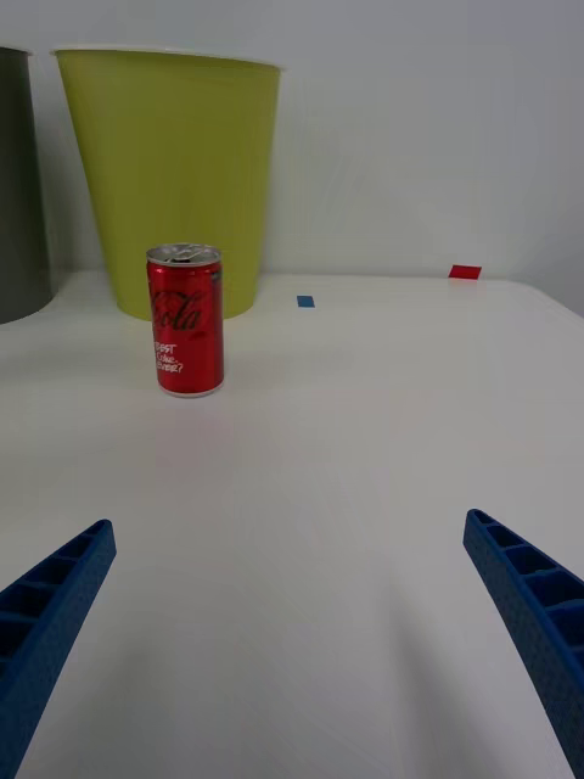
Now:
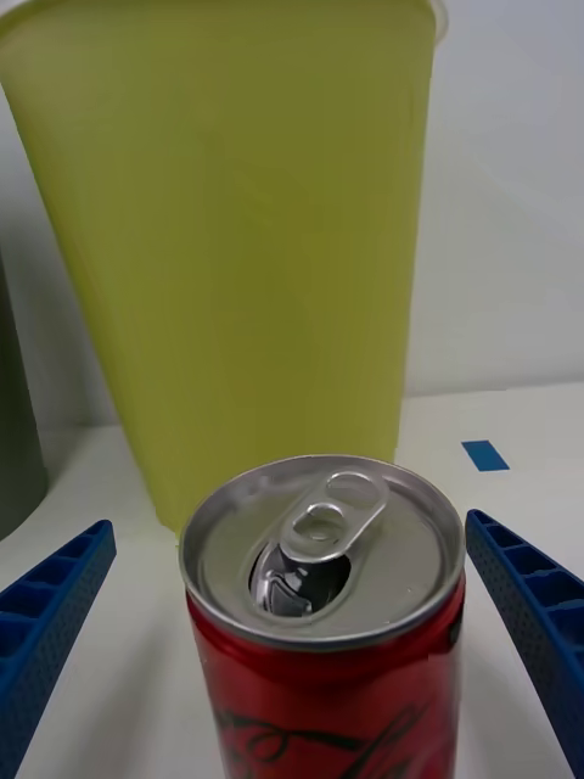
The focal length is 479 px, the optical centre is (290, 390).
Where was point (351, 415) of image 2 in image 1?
[223, 258]
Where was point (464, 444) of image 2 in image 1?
[297, 296]
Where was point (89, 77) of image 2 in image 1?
[111, 83]
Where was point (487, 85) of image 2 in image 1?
[333, 82]
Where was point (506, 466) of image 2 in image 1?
[314, 306]
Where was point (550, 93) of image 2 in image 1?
[370, 93]
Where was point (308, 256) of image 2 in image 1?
[203, 175]
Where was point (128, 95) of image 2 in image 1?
[127, 94]
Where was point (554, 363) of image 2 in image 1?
[370, 263]
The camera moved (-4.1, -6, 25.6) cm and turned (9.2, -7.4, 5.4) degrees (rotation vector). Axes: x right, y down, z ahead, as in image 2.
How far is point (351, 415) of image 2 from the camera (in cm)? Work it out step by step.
Match in image 1: (223, 258)
Lens distortion: small
Without the rotation = (223, 258) rotated by (-9.2, 7.4, -5.4) degrees = (278, 343)
Parallax in x = 278 - 351 = -73 px
Pixels from centre = 278 - 290 = -12 px
Depth = (focal length · move right - pixels from centre · move ahead) / parallax = (479 · (-4.1) - (-12) · 25.6) / (-73) = (-1963.9 - (-307.2)) / (-73) = -1656.7 / (-73) = 22.7 cm
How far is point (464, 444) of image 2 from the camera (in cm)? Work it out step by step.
Match in image 1: (297, 296)
Lens distortion: small
Without the rotation = (297, 296) rotated by (-9.2, 7.4, -5.4) degrees = (353, 370)
Parallax in x = 353 - 464 = -111 px
Pixels from centre = 353 - 290 = 63 px
Depth = (focal length · move right - pixels from centre · move ahead) / parallax = (479 · (-4.1) - 63 · 25.6) / (-111) = (-1963.9 - 1612.8) / (-111) = -3576.7 / (-111) = 32.2 cm
